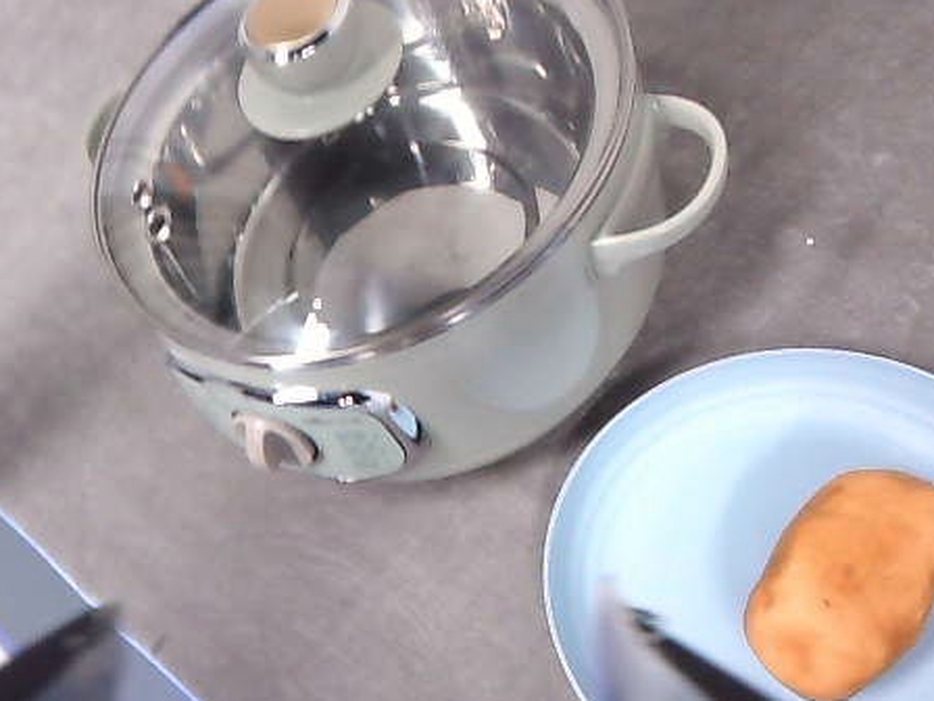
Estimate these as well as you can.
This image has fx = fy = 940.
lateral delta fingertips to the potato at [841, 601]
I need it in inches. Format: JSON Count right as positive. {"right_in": 6.6}
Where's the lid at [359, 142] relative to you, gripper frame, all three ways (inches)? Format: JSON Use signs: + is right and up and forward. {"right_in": -0.1, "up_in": 1.6, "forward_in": 16.1}
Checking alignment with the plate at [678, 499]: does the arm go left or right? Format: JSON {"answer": "right"}
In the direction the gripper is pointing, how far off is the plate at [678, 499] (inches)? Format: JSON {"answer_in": 10.4}
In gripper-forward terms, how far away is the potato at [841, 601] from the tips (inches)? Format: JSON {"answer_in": 6.9}
